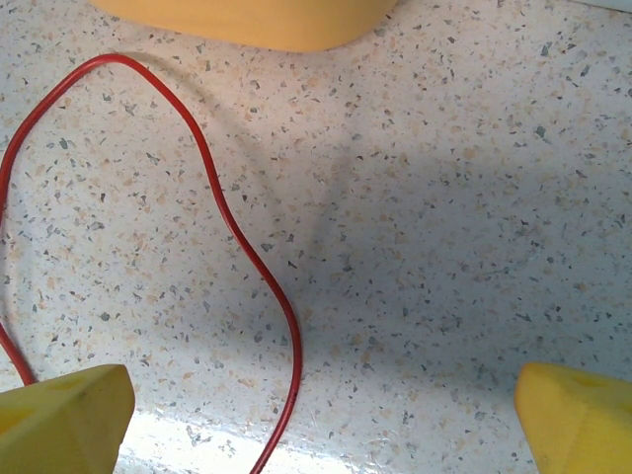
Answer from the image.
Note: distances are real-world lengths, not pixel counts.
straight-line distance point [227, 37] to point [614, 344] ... 176 mm
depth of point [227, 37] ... 141 mm
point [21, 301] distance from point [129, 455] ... 76 mm
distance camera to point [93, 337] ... 152 mm
